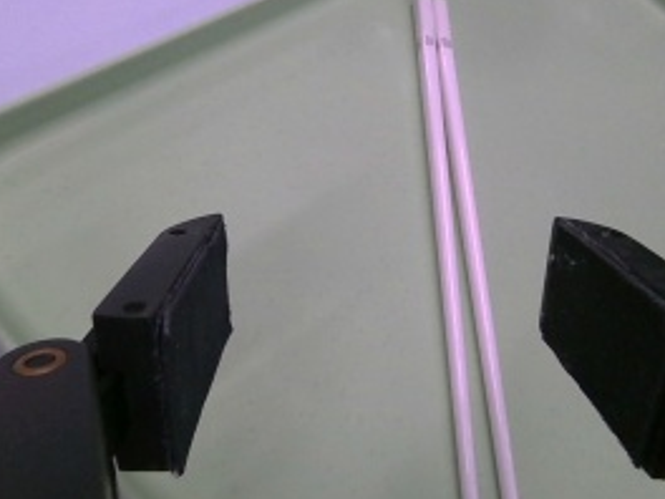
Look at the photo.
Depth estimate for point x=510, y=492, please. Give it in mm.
Roughly 164 mm.

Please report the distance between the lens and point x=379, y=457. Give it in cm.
Depth: 15.8 cm.

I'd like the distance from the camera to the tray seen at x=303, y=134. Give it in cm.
The depth is 20.1 cm.

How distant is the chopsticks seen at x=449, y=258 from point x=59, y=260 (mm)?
I get 126 mm.

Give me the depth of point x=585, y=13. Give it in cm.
It's about 29.6 cm away.

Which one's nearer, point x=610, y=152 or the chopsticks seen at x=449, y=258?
The chopsticks seen at x=449, y=258 is nearer.

